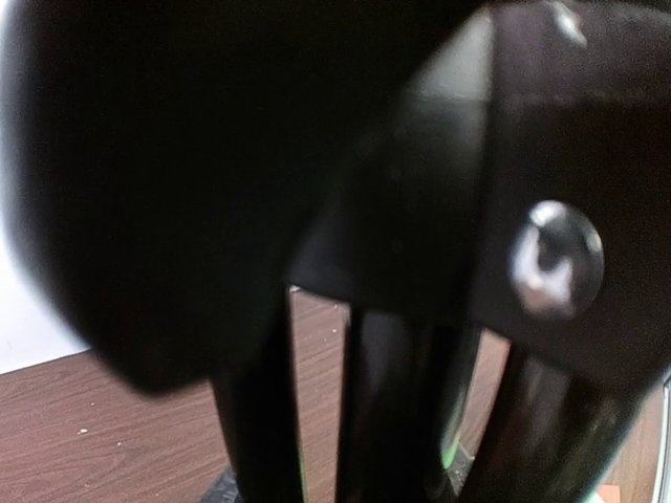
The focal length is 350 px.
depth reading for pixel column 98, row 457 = 10.9 inches.
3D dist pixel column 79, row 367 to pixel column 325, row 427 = 14.5 inches.
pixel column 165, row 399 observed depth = 15.0 inches.
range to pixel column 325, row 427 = 14.9 inches.
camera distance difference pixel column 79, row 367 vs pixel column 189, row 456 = 3.5 inches.
